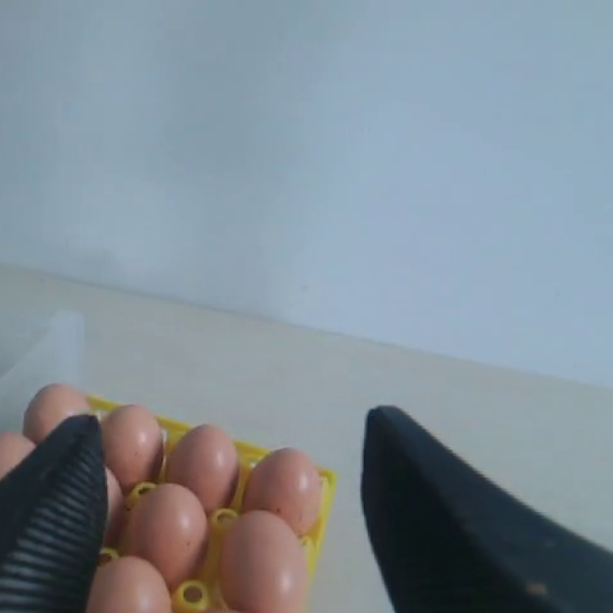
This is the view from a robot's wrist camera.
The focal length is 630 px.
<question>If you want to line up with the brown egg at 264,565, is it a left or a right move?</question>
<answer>right</answer>
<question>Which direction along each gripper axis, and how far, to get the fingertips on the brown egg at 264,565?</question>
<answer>right 0.8 inches / down 6.1 inches / forward 5.2 inches</answer>
